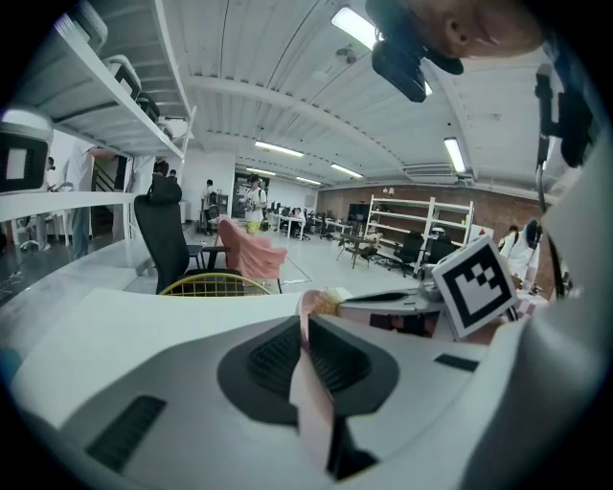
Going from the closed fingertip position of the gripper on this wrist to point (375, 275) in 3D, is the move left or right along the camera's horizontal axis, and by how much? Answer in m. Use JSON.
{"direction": "right", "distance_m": 1.536}

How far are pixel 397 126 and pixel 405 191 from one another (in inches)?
113.61

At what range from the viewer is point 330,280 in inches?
96.04

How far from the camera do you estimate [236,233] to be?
3.988ft

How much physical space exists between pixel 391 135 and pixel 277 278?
3.51 meters

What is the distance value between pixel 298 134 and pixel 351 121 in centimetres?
138.3

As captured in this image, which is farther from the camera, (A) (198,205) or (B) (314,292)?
(A) (198,205)

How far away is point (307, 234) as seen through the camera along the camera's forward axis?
6.26 meters

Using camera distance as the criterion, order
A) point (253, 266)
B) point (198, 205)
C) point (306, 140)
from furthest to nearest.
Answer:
1. point (198, 205)
2. point (306, 140)
3. point (253, 266)

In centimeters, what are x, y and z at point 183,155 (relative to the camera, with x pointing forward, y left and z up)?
(100.2, 116.5, 86.7)

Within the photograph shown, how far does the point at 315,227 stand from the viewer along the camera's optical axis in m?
6.43

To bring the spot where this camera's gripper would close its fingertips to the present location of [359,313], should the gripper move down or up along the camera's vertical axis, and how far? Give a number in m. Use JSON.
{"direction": "down", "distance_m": 0.027}

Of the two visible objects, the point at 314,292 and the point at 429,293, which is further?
the point at 314,292

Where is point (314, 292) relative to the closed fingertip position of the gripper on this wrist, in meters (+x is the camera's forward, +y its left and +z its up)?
(0.103, -0.005, -0.017)

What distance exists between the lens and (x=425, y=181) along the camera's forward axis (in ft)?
11.74

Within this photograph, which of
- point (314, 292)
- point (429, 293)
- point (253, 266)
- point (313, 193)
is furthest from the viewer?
point (313, 193)

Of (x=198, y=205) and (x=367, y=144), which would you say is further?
(x=198, y=205)

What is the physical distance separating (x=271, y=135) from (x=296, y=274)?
11.566 feet

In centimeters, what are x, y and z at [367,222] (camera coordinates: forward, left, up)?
(503.6, -225.2, 86.5)

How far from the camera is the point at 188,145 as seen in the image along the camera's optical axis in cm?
328.1

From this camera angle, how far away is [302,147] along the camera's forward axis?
12.468 ft

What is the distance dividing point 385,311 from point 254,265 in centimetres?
140.0

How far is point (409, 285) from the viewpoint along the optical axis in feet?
8.66

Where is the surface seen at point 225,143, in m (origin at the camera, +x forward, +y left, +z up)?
(3.541, 2.439, 3.148)

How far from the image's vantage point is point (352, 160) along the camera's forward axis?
4.12m

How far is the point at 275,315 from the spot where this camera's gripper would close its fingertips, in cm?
25.2

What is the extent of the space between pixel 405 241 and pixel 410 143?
244.9 cm
